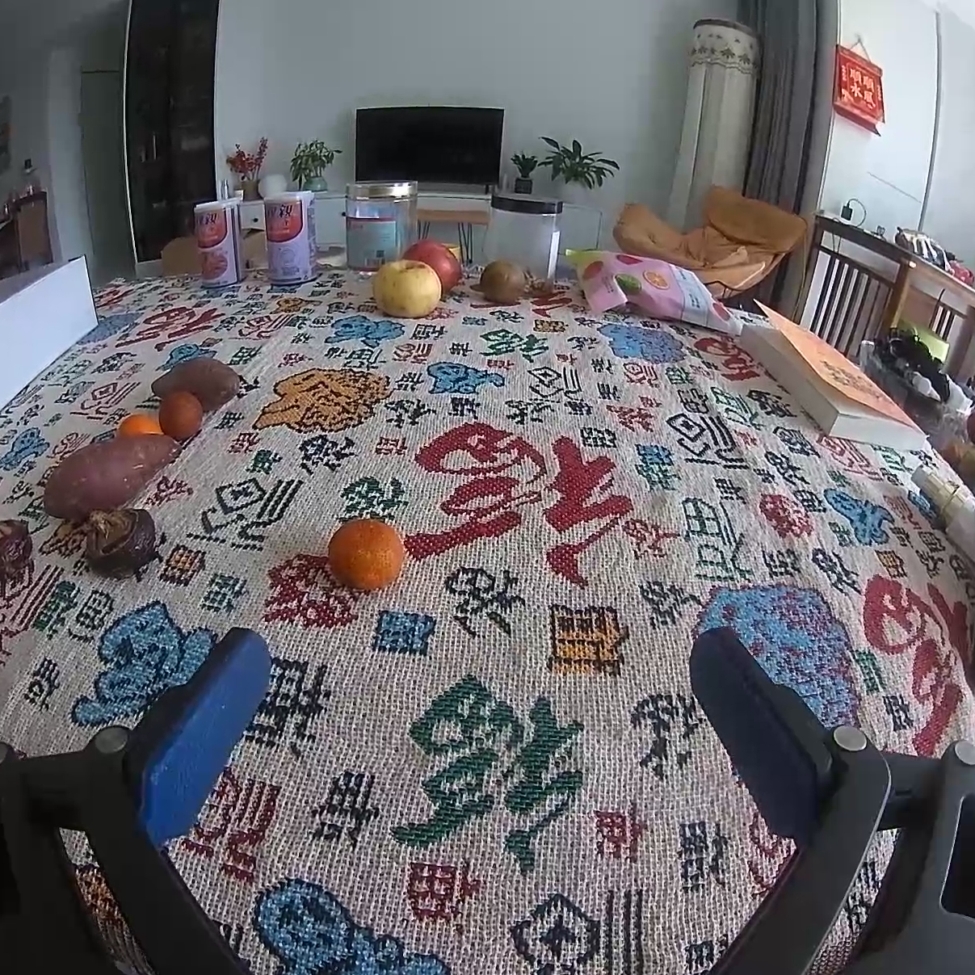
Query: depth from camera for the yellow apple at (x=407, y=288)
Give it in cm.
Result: 44.5
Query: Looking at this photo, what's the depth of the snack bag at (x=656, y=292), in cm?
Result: 49.8
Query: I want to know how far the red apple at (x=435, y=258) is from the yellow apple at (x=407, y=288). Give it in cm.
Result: 7.4
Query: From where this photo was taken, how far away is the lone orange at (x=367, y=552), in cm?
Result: 19.9
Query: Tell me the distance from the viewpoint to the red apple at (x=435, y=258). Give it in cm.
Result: 49.0
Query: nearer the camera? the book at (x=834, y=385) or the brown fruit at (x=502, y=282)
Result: book
